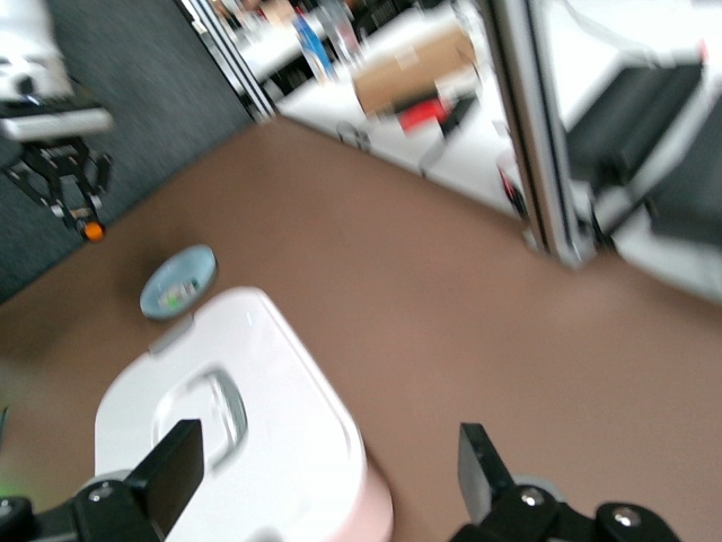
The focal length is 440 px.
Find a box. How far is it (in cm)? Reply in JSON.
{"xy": [404, 76], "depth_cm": 107.0}
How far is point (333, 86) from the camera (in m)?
1.391
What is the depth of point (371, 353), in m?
0.585
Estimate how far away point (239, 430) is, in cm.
39.2
